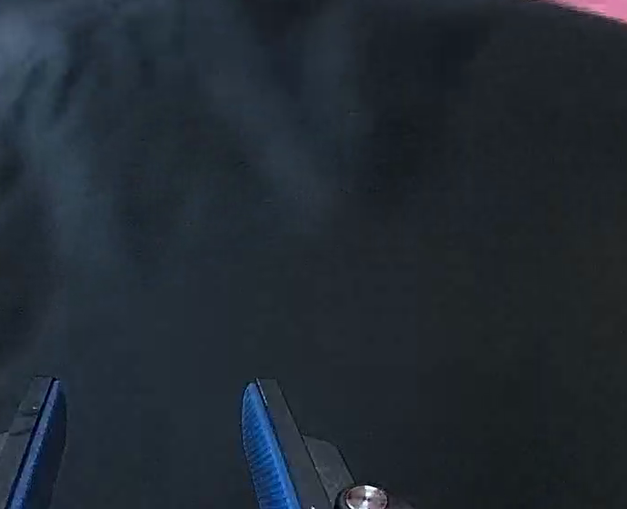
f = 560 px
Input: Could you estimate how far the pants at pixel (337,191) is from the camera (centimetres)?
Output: 16.3
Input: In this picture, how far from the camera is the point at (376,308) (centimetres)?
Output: 15.0
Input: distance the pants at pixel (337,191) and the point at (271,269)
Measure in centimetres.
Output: 3.0
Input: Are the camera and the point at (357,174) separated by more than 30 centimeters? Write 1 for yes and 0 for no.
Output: 0
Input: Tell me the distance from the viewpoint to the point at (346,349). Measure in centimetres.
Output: 14.9
